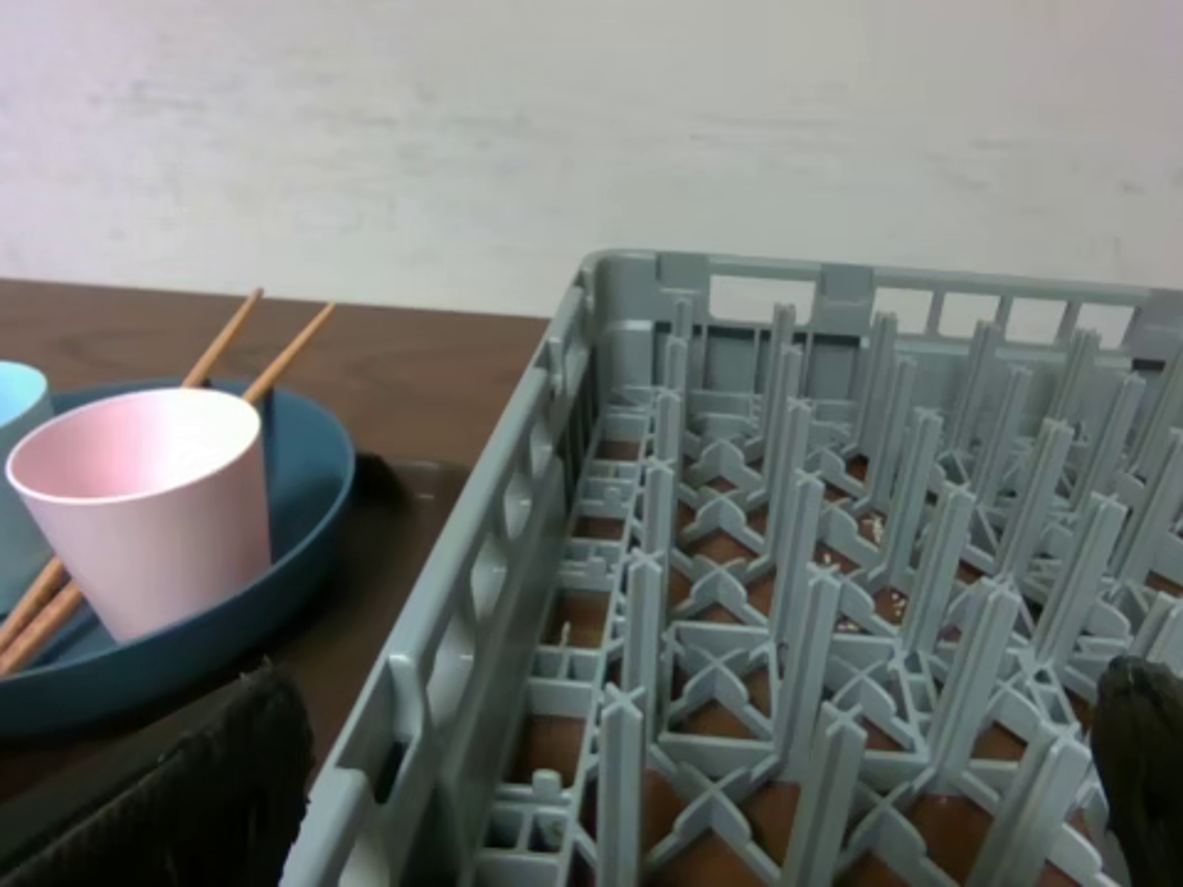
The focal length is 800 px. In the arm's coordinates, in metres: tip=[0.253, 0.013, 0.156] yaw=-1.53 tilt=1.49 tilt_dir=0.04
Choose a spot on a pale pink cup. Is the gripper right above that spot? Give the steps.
Pale pink cup: pixel (134, 471)
Where the gripper would land: below the picture
Gap right in the picture ≈ -0.208 m
Gap up in the picture ≈ 0.190 m
Picture right, in the arm's axes = (cos(yaw), sin(yaw)) = (cos(-1.53), sin(-1.53)) = (0.041, -0.999)
Picture up, in the arm's axes = (-sin(yaw), cos(yaw)) = (0.999, 0.041)
Move = gap right × picture right + gap up × picture up = -0.208 × (0.041, -0.999) + 0.190 × (0.999, 0.041) = (0.181, 0.216) m
New position = tip + move = (0.253, 0.013) + (0.181, 0.216) = (0.434, 0.229) m
Length of the move = √(0.181² + 0.216²) = 0.282 m
Lined up (within 0.02 m)? 0.282 ≥ 0.02, so no
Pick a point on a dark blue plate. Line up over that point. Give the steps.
Dark blue plate: pixel (94, 676)
Where the gripper would land: below the picture
Gap right in the picture ≈ -0.183 m
Gap up in the picture ≈ 0.114 m
Picture right, in the arm's axes = (cos(yaw), sin(yaw)) = (cos(-1.53), sin(-1.53)) = (0.041, -0.999)
Picture up, in the arm's axes = (-sin(yaw), cos(yaw)) = (0.999, 0.041)
Move = gap right × picture right + gap up × picture up = -0.183 × (0.041, -0.999) + 0.114 × (0.999, 0.041) = (0.106, 0.187) m
New position = tip + move = (0.253, 0.013) + (0.106, 0.187) = (0.359, 0.200) m
Length of the move = √(0.106² + 0.187²) = 0.215 m
Lined up to begin with (within 0.02 m)? 0.215 ≥ 0.02, so no
